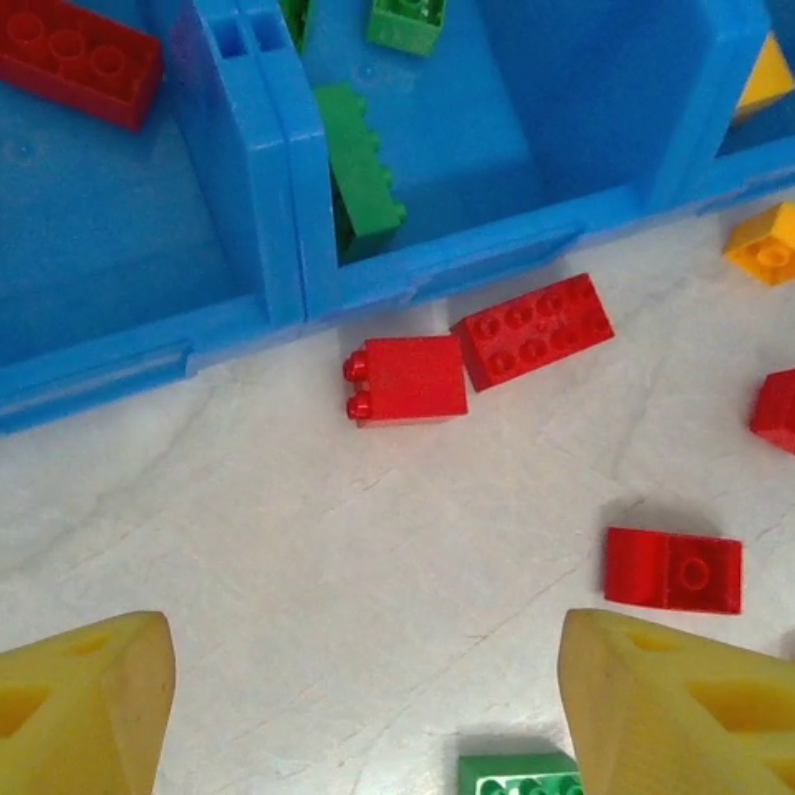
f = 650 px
Prompt: If the image's left-right axis were reversed, which side of the green brick near (408, 25) would the yellow brick near (784, 244) be on: right or left?
(1) right (2) left
Response: 2

Prompt: To swap the places of the green brick near (408, 25) and the yellow brick near (784, 244), which way in the image must the green brick near (408, 25) move, right or left?
(1) right (2) left
Response: 1

